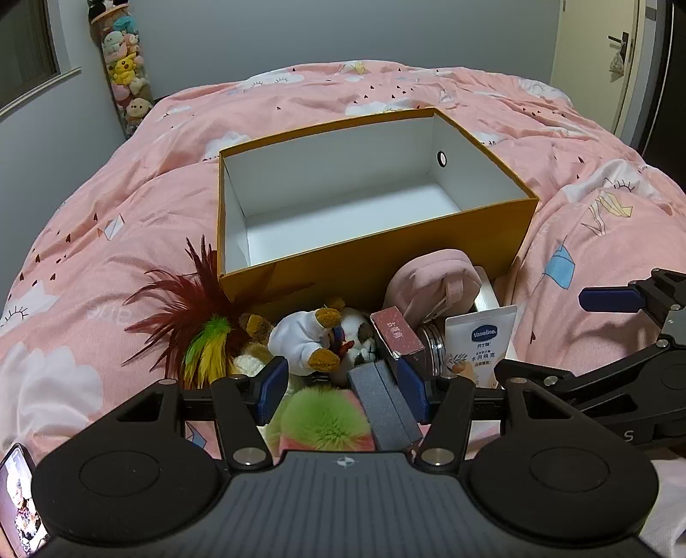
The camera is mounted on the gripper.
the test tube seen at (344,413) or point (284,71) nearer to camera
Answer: not in view
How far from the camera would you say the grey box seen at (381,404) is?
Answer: about 22.7 cm
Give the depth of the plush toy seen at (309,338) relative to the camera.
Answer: about 22.7 cm
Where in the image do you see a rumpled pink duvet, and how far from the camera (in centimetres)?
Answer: (128,223), 38.5 cm
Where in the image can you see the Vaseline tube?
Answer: (479,343)
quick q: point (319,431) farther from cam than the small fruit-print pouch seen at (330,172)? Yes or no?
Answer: not in view
